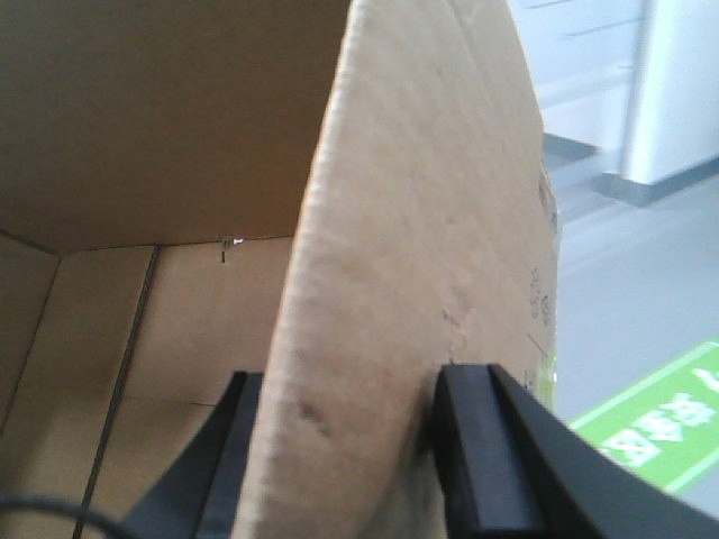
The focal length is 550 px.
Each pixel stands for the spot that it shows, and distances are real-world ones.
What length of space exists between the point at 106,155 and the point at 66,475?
21.2 cm

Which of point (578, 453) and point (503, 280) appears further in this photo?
point (503, 280)

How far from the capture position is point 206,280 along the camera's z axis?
0.401m

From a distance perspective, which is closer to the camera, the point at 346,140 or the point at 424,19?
the point at 346,140

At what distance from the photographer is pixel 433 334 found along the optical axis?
0.382ft

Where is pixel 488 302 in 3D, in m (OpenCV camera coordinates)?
(0.036, 0.015, 0.156)

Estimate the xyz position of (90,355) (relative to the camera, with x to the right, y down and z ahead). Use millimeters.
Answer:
(-192, 75, 404)

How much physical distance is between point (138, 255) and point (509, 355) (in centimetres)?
33.2

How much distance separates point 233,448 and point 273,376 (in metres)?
0.015

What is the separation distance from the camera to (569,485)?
69 mm

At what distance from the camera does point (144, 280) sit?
16.56 inches

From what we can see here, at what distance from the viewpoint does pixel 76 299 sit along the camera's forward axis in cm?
43.3

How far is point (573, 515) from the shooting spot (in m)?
0.064

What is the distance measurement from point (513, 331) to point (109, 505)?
11.74 inches

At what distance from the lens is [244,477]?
0.075m

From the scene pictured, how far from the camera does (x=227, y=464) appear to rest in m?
0.081
